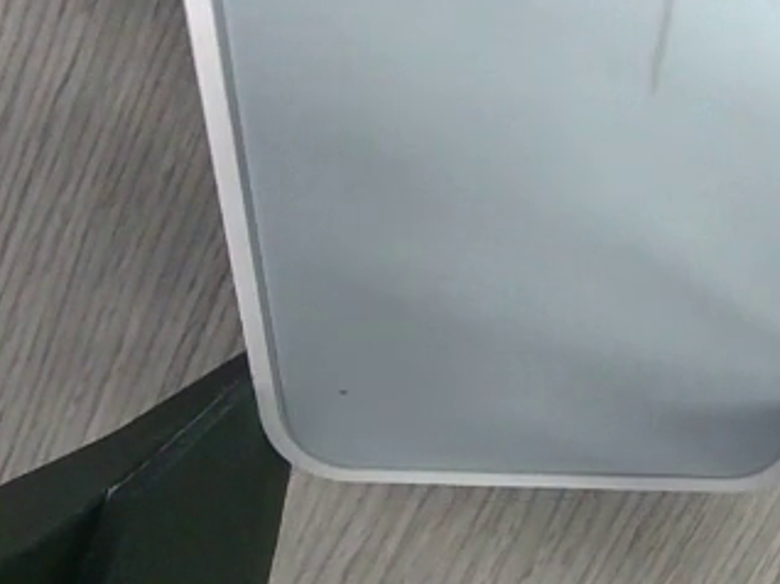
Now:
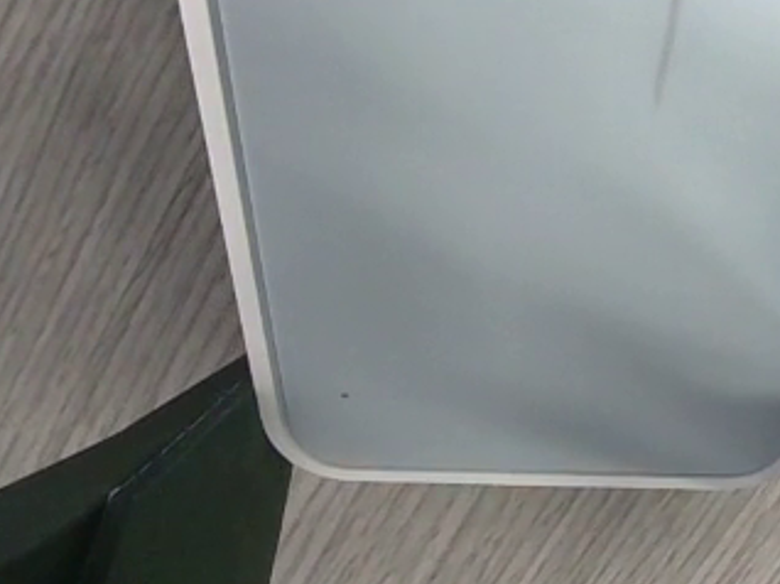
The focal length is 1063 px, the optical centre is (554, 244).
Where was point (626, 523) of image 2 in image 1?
out of view
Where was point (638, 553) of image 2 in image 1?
out of view
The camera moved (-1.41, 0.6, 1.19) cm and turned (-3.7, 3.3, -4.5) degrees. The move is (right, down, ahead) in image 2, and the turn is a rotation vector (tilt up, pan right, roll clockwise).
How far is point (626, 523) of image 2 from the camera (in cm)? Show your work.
Match in image 1: out of view, so can't triangulate
Depth ≈ 17.7 cm
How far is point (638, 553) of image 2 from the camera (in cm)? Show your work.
Match in image 1: out of view, so can't triangulate
Depth ≈ 17.9 cm
